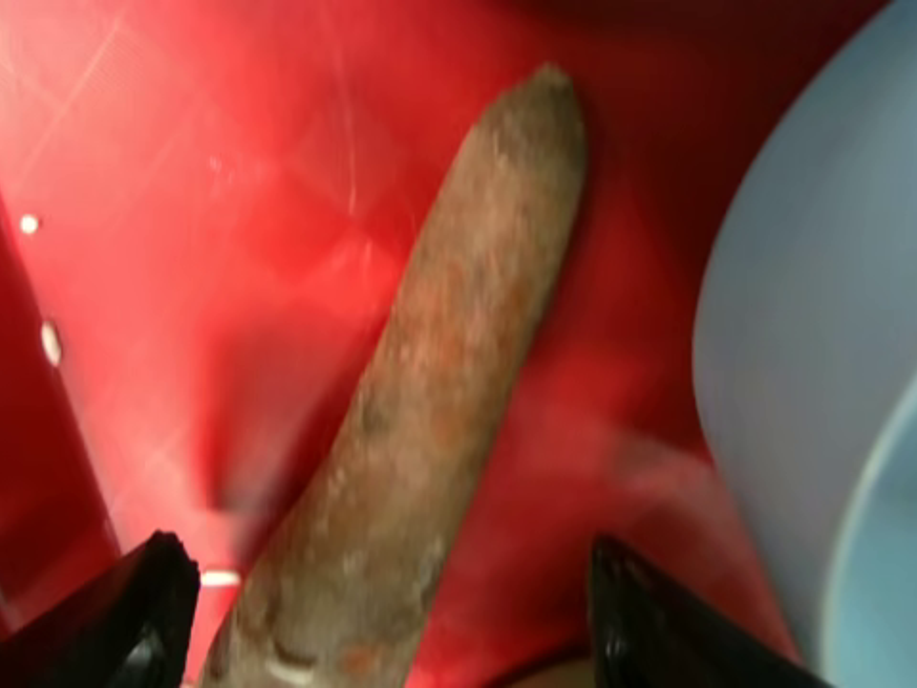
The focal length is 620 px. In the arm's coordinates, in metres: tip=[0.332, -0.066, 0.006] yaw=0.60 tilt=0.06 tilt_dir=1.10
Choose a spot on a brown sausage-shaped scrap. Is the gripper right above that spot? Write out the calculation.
Brown sausage-shaped scrap: pixel (323, 627)
Spot straight below the gripper: (384, 565)
Error right in the picture ≈ -0.009 m
Error up in the picture ≈ 0.001 m
Picture right, in the arm's axes = (cos(yaw), sin(yaw)) = (cos(0.60), sin(0.60)) = (0.825, 0.565)
Picture up, in the arm's axes = (-sin(yaw), cos(yaw)) = (-0.565, 0.825)
Move = error right · picture right + error up · picture up = -0.009 · (0.825, 0.565) + 0.001 · (-0.565, 0.825) = (-0.008, -0.004) m
Goal = tip + move = (0.332, -0.066) + (-0.008, -0.004) = (0.324, -0.070) m
Distance to move = √((-0.008)² + (-0.004)²) = 0.009 m
Lined up (within 0.02 m)? 0.009 < 0.02, so yes
